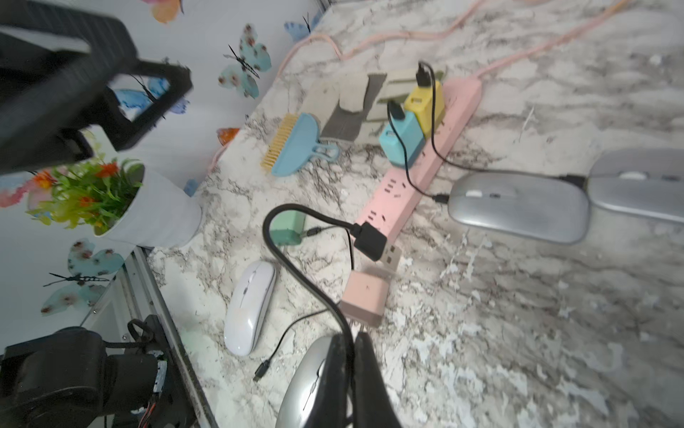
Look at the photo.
1. Distance of the spot at (364, 335) from the lens (m)? Digits only.
0.092
2. farther from camera: the spot at (272, 293) than the spot at (593, 270)?
Yes
3. If I drew a straight line from the spot at (113, 385) to the spot at (364, 335), how long would it be (m)? Digits only.
0.374
4. What's the depth to the spot at (113, 385) (m)? Digits only.
0.286
5. I need to know which of the spot at (108, 65) and the spot at (539, 217) is farther from the camera.
spot at (539, 217)
6. What's the range from the camera to the spot at (494, 292) (m)? Digits only.
0.218
7. What's the as-the-crow-flies distance from the spot at (539, 217) to the spot at (494, 292) (m)? Digits only.
0.077
